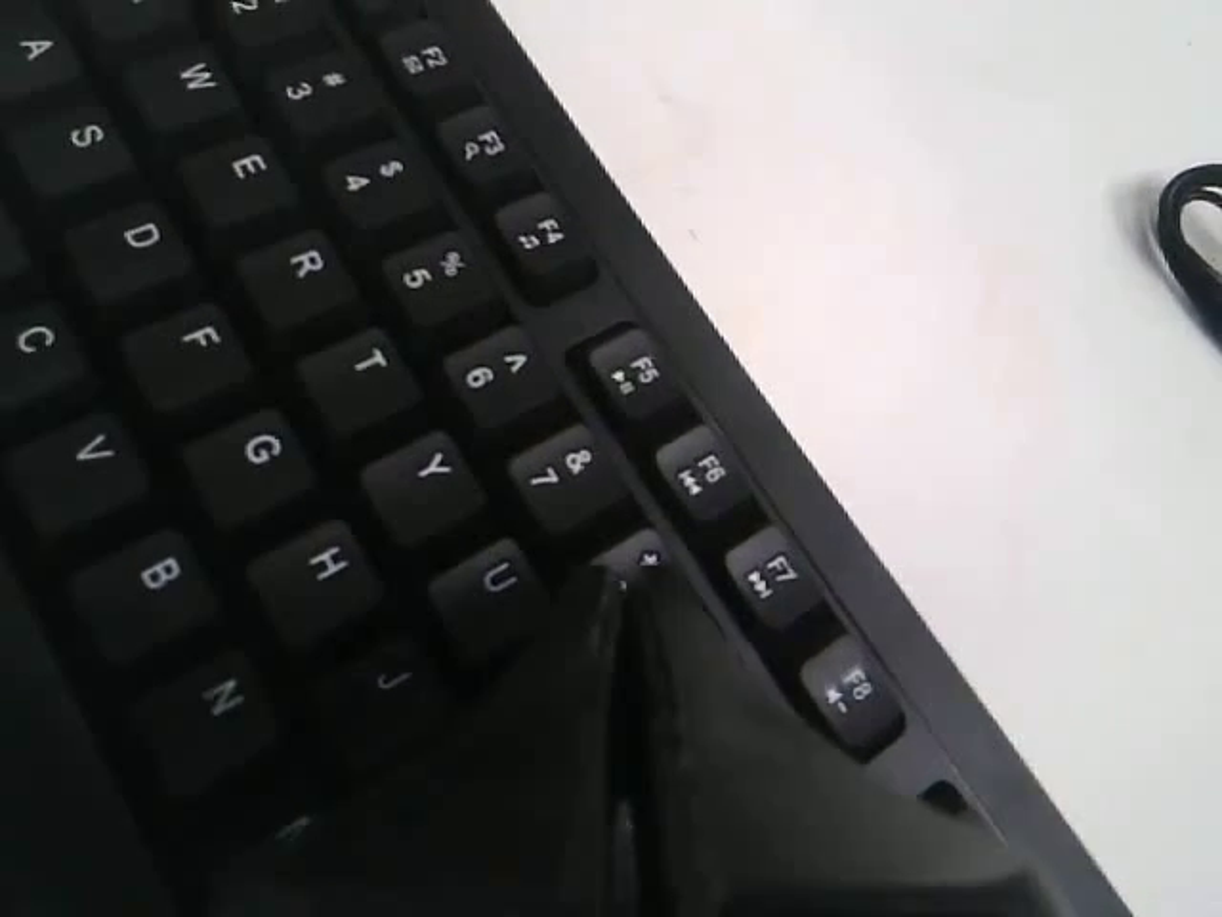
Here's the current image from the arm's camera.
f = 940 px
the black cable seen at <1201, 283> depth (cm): 21.7
